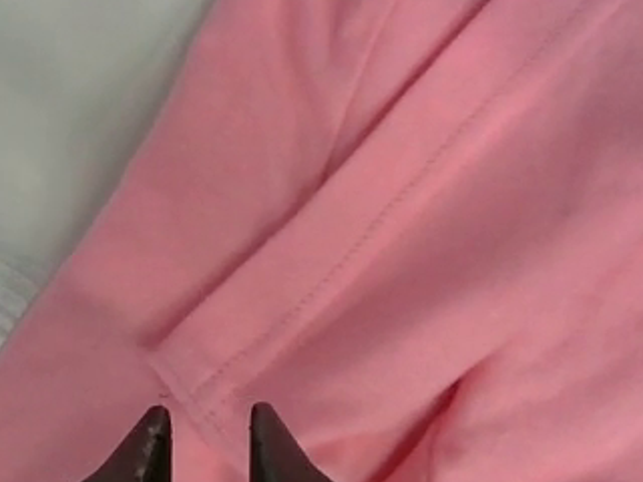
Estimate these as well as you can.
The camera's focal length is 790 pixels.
What is the projected distance from the fingertips to the pink fabric located at 479,193 along the approach direction (centimetres)?

around 6.2 cm

To center the gripper on the pink fabric located at 479,193, go left or right?

right

